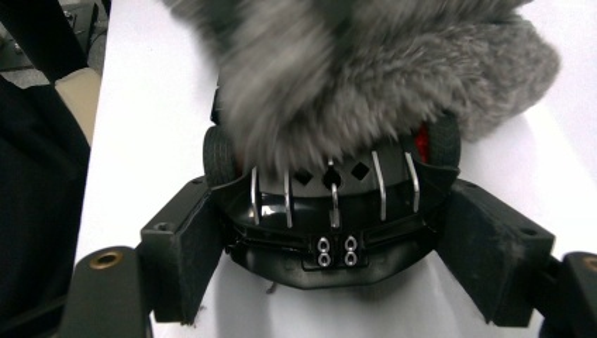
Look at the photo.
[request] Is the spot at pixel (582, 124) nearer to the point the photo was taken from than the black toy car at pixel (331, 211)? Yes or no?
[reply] no
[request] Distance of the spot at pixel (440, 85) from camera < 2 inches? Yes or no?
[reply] no
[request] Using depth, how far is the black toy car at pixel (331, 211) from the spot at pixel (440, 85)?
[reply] roughly 1.6 inches
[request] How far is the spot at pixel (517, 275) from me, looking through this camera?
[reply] roughly 2.4 inches
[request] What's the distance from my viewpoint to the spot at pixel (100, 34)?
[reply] roughly 42.8 inches
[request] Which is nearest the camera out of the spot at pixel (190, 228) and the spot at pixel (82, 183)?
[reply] the spot at pixel (190, 228)
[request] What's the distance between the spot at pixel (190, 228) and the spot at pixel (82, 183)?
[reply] roughly 7.2 inches
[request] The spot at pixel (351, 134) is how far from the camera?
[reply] roughly 2.7 inches
